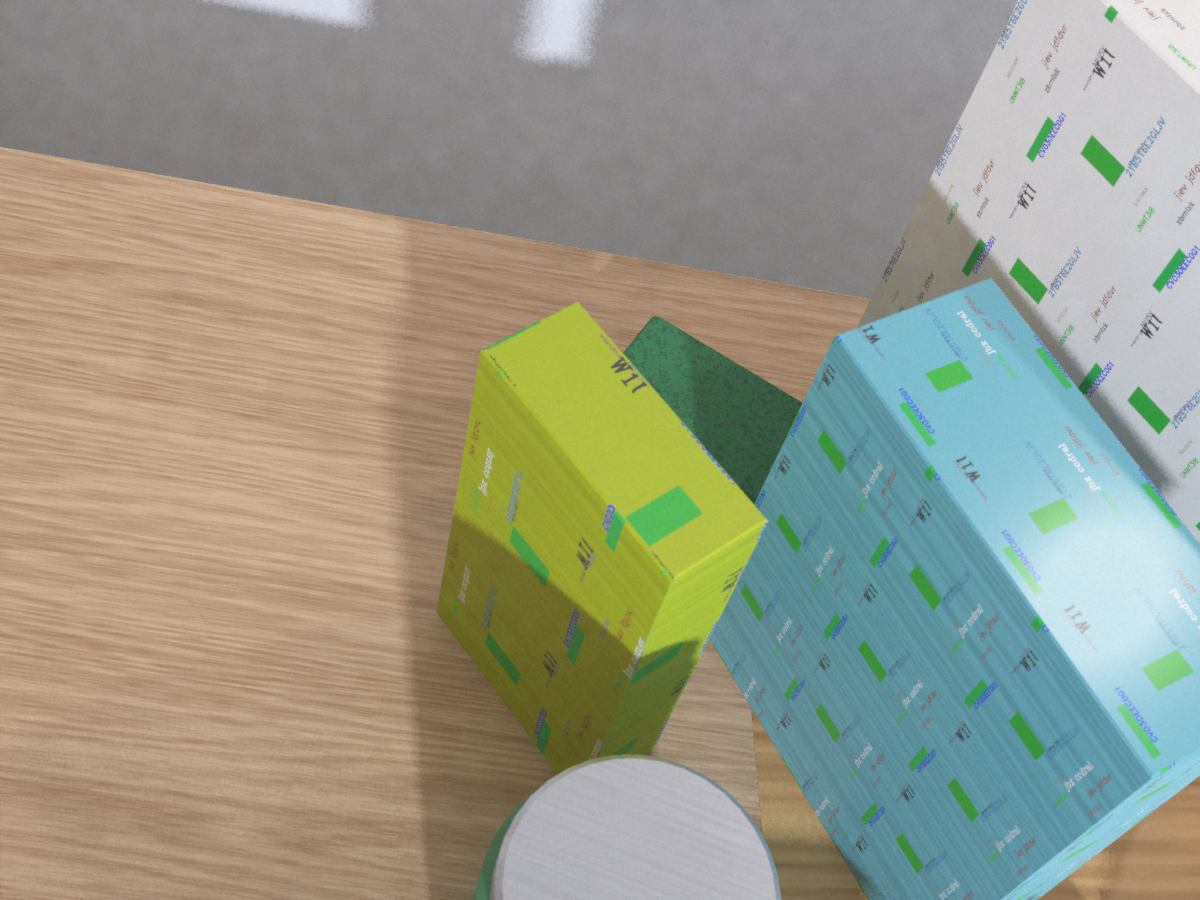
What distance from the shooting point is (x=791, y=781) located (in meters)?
0.626

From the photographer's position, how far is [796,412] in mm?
680

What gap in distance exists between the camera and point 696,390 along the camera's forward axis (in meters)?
0.678

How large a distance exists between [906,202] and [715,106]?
0.507ft

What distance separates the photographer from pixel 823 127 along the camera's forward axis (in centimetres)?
102.4

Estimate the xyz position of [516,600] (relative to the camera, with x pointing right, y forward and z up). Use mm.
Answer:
(-30, 562, -53)

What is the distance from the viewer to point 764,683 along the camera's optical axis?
621 millimetres

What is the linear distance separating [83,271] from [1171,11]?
460 millimetres

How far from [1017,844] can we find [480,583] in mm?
208

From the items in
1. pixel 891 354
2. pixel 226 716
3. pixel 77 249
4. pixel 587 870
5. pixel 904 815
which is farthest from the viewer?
pixel 77 249

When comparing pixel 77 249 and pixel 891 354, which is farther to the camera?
pixel 77 249

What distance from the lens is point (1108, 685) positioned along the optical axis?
0.439 m

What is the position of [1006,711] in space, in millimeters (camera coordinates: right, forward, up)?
(122, 477, -78)

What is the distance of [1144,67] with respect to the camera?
477mm

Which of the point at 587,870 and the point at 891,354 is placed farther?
the point at 891,354

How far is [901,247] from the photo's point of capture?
0.607 metres

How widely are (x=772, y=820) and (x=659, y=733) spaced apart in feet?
0.186

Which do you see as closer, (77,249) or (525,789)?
(525,789)

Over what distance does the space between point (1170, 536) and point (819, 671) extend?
149mm

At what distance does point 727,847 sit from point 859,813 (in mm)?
151

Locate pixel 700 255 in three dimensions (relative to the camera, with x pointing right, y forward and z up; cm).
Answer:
(7.2, 113.9, 13.9)

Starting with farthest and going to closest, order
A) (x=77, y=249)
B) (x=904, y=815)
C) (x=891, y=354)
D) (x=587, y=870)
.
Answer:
1. (x=77, y=249)
2. (x=904, y=815)
3. (x=891, y=354)
4. (x=587, y=870)

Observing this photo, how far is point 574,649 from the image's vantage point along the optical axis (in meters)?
0.540
